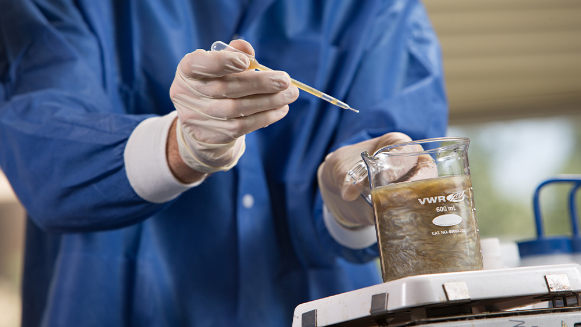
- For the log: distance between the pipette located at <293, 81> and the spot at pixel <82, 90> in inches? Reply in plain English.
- I get 12.3 inches.
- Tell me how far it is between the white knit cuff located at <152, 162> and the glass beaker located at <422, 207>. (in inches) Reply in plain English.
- It comes to 12.2 inches.
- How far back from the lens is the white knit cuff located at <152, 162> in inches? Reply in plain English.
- It's 27.8 inches away.
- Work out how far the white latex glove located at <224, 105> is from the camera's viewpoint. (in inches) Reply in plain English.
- The camera is 25.3 inches from the white latex glove located at <224, 105>.
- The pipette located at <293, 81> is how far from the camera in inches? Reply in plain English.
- Close to 25.6 inches.
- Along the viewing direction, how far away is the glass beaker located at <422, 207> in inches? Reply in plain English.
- Somewhere near 20.6 inches.
